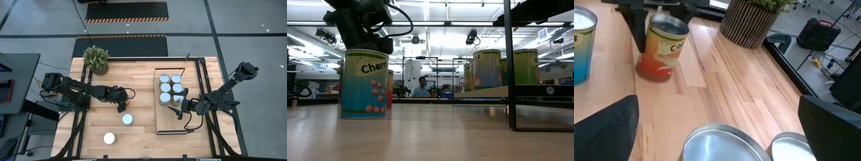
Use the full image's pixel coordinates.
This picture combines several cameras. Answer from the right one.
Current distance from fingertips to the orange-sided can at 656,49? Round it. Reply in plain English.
About 30 cm from the orange-sided can at 656,49.
